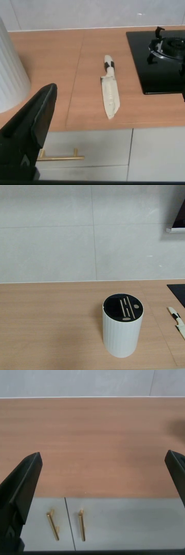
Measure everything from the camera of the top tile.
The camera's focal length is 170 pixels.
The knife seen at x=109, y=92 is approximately 4.1 centimetres in width.
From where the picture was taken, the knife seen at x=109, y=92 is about 43.6 centimetres away.
